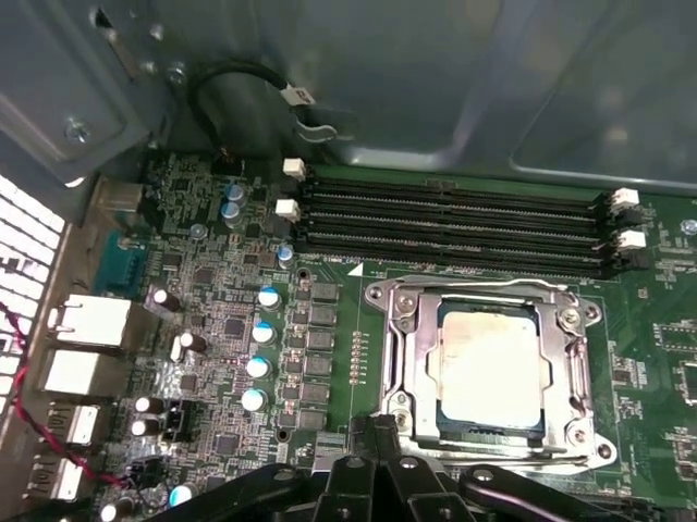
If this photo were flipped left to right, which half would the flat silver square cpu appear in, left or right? Left.
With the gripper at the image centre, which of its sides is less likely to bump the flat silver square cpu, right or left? Left.
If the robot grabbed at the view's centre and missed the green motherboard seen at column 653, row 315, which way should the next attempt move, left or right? Right.
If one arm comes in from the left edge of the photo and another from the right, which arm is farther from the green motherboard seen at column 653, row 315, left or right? Left.
